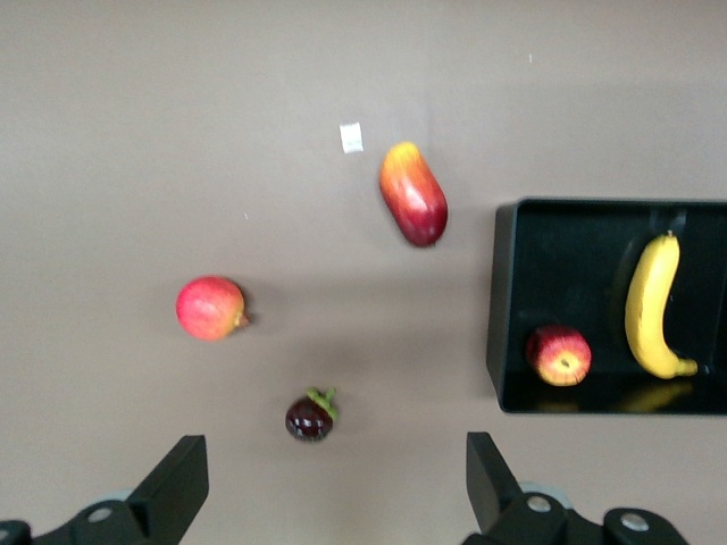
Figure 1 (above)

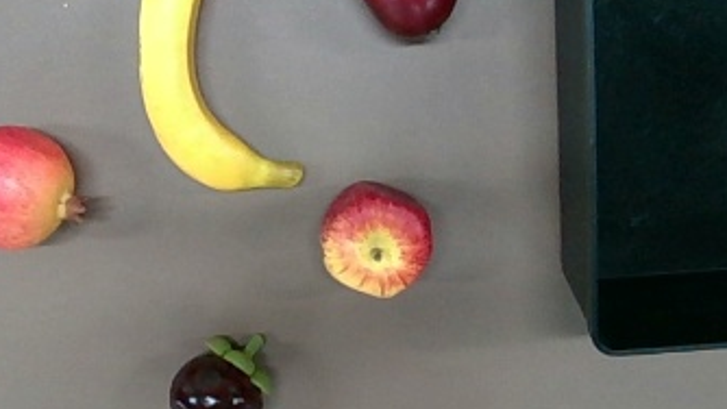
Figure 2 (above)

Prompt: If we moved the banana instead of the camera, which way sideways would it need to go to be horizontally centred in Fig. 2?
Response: right

